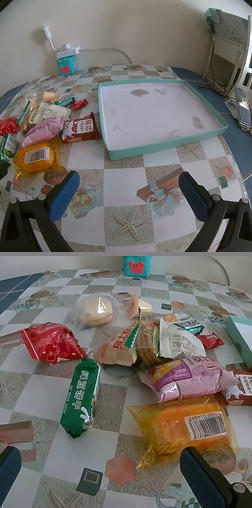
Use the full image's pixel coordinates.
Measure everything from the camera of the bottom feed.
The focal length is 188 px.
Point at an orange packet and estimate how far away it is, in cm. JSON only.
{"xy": [186, 425], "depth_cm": 15.1}
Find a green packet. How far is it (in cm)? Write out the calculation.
Pixel: (81, 395)
Opposite edges: (67, 394), (95, 401)
Span in pixels = √((95 − 67)² + (401 − 394)²) = 29 px
Actual span ≈ 2.8 cm
Distance from the camera = focal length × actual span ÷ span in pixels = 188 × 2.8 ÷ 29 = 18.2 cm
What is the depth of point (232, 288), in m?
0.408
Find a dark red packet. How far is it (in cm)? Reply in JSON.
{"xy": [245, 387], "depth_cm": 18.4}
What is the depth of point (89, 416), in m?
0.169
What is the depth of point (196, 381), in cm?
17.1
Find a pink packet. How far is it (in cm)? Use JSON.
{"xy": [188, 378], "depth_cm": 17.2}
